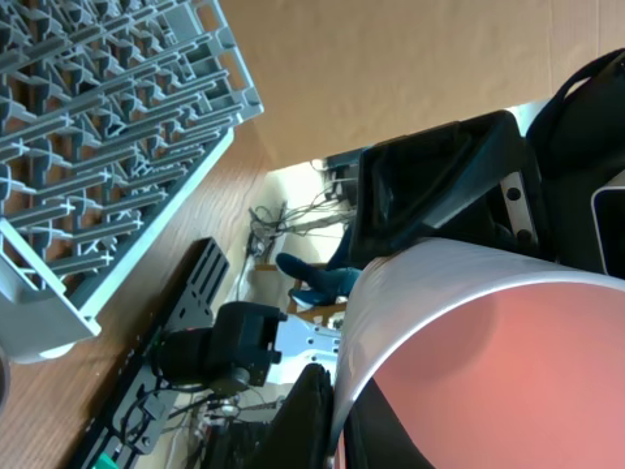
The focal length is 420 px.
The actual distance between the point at column 241, row 24 and the point at column 434, row 162 is close to 73 centimeters.
Between the point at column 138, row 102 and the point at column 241, row 24, the one more in the foreground is the point at column 138, row 102.
The distance from the camera to the point at column 13, row 267 minus the distance to the point at column 434, row 162 comes out to 14 centimeters.
The camera's distance to the point at column 215, row 257 comes out to 66 centimeters.
Measured in 3D, the distance from the point at column 13, row 267 to the point at column 215, row 257 is 35 centimeters.
From the point at column 126, row 34 to the point at column 138, row 102 it is 9 centimeters.
The image puts the point at column 126, row 34 at a depth of 55 centimeters.
